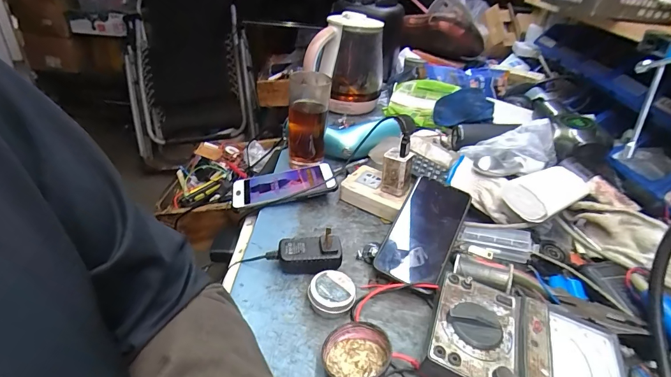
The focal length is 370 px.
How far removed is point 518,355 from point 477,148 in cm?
37.4

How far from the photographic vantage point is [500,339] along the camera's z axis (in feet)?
1.089

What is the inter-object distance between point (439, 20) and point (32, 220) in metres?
0.976

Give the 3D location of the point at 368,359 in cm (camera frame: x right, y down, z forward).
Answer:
(3.1, 15.9, 34.5)

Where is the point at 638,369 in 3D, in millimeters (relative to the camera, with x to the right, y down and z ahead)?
(303, 182, 371)

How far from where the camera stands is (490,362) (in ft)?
1.035

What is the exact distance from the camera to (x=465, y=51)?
102.7 cm

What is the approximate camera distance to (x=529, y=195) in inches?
18.39

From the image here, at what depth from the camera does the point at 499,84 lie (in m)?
0.912

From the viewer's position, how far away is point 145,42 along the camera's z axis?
186.6 centimetres

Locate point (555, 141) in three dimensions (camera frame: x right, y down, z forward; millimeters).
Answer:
(371, -79, 624)

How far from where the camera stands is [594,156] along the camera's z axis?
598mm

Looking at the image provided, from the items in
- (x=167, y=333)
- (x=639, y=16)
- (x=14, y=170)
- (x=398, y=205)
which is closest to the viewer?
(x=14, y=170)

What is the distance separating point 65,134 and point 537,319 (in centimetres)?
40.8

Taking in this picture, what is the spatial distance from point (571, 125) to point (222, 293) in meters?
0.617

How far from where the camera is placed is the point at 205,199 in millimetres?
807

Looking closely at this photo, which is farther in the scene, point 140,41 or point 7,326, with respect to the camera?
point 140,41

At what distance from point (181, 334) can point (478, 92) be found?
0.645 meters

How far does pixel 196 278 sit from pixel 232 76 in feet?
5.621

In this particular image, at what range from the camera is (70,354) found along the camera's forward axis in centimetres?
18.8

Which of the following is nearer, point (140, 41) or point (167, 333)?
point (167, 333)

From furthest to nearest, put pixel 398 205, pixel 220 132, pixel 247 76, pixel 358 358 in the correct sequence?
pixel 220 132 → pixel 247 76 → pixel 398 205 → pixel 358 358

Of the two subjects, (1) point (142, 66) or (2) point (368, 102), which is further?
(1) point (142, 66)
